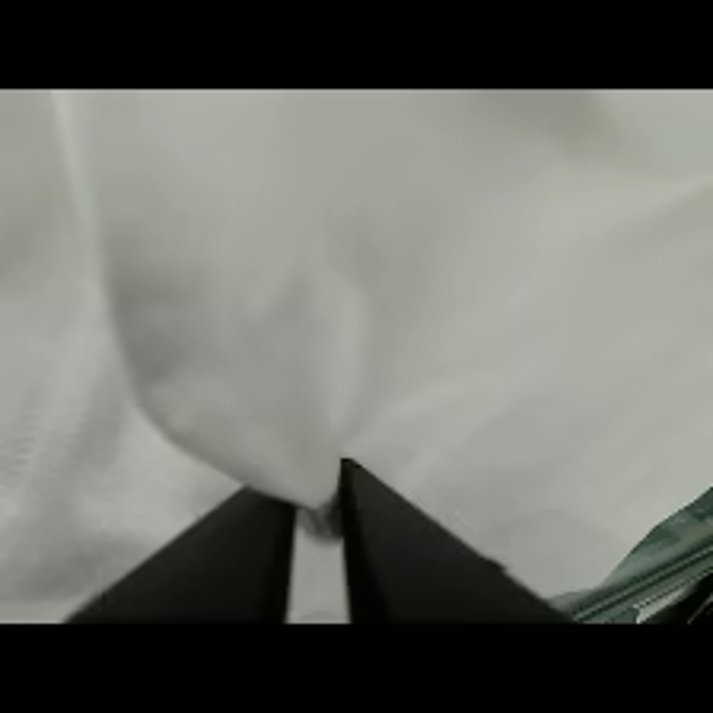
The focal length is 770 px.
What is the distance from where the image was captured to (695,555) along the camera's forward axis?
22.88 inches
